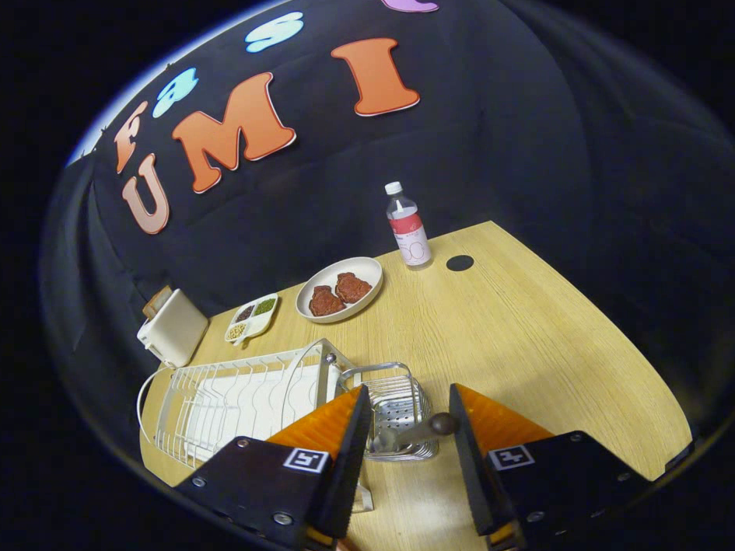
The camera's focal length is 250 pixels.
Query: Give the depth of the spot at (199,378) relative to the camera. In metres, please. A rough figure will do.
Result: around 0.44 m
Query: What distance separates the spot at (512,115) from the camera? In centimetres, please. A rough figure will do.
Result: around 40 cm
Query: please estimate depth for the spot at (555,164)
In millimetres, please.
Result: around 410 mm
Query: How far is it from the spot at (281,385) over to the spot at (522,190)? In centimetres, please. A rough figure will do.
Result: around 67 cm
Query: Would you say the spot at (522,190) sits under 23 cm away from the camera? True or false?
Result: false
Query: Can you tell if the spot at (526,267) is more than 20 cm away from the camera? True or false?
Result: true
